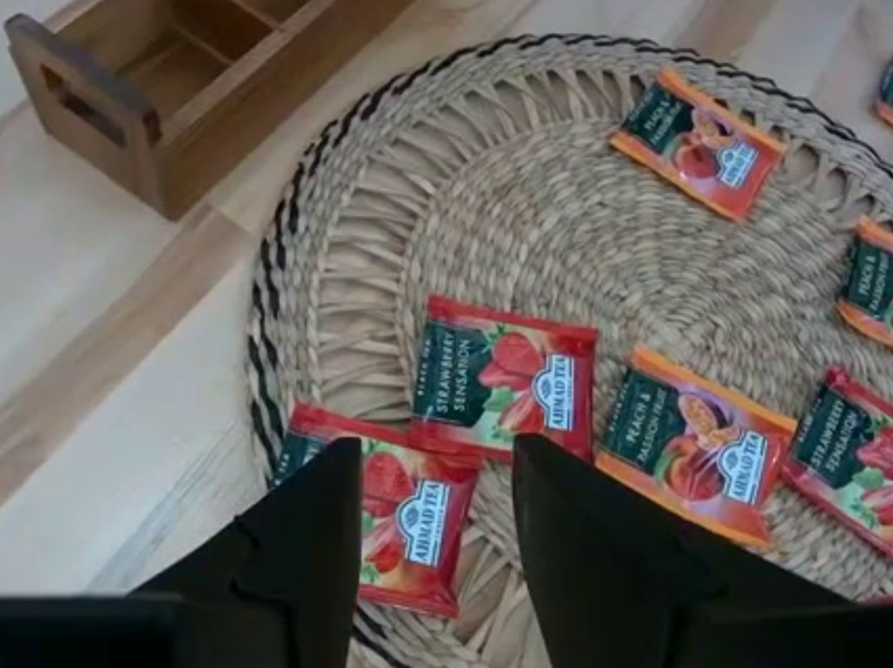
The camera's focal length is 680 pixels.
**Question:** Which direction on screen, down or up, brings the dark label at x=457, y=351 to the orange sachet at x=681, y=133?
**Answer:** up

**Question:** Which horizontal direction should the wooden tray at x=169, y=74 be moved so that it is in the centre of the image, not off to one side?
**Answer:** right

**Question:** right or left: to end up in the horizontal centre of the frame, which way does the orange sachet at x=681, y=133 move?
**Answer:** left

**Question:** To bring the dark label at x=457, y=351 to the orange sachet at x=681, y=133, is the motion to the right or to the left in the image?
**Answer:** right

**Question:** Is the gripper opening of 1 centimeter too narrow to fit around the dark label at x=457, y=351? Yes or no?
**Answer:** yes

**Question:** Image question: is the dark label at x=457, y=351 up or down from the wooden tray at x=169, y=74?
**Answer:** down

